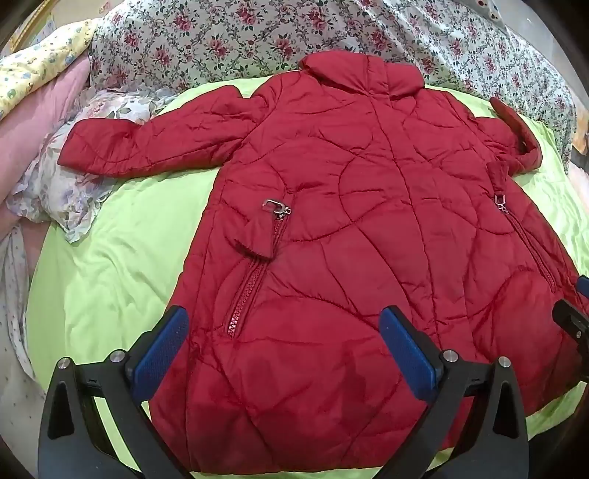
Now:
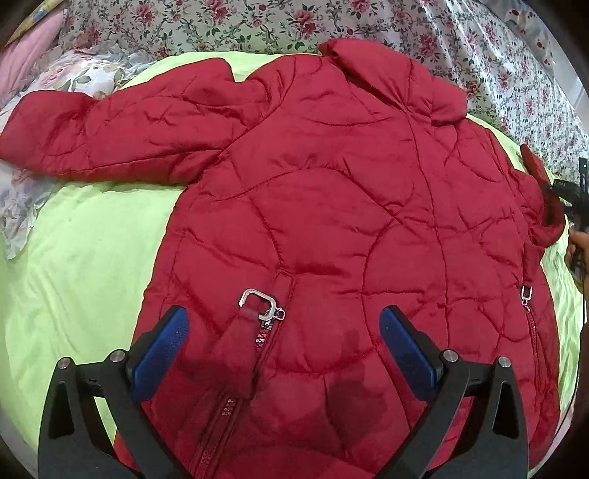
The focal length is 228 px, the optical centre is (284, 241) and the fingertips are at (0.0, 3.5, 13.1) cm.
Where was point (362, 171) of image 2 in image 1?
[333, 134]
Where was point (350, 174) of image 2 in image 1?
[324, 137]
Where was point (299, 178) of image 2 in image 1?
[292, 144]
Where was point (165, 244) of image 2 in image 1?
[211, 198]
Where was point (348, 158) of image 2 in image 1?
[322, 129]
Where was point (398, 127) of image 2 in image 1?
[361, 106]
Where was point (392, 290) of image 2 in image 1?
[360, 191]
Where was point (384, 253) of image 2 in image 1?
[351, 173]
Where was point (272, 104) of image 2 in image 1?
[270, 108]
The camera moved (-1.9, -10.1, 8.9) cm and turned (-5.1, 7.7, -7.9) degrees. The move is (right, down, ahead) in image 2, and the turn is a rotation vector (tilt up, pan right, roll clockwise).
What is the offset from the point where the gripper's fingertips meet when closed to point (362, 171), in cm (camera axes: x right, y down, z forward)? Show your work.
Match in image 1: (333, 134)
Lens distortion: too large to triangulate
Depth ≈ 18.7 cm
Right of the camera ≈ 7.0 cm
Down from the camera ≈ -6.2 cm
From the fingertips = (right, down, depth) - fingertips = (7.0, -6.2, 18.7) - (0.0, 3.5, 13.1) = (7.0, -9.7, 5.6) cm
Would the fingertips close on that exact spot? no
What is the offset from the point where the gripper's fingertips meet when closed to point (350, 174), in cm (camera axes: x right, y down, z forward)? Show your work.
Match in image 1: (324, 137)
Lens distortion: too large to triangulate
Depth ≈ 18.3 cm
Right of the camera ≈ 5.7 cm
Down from the camera ≈ -5.7 cm
From the fingertips = (right, down, depth) - fingertips = (5.7, -5.7, 18.3) - (0.0, 3.5, 13.1) = (5.7, -9.2, 5.2) cm
Would the fingertips close on that exact spot? no
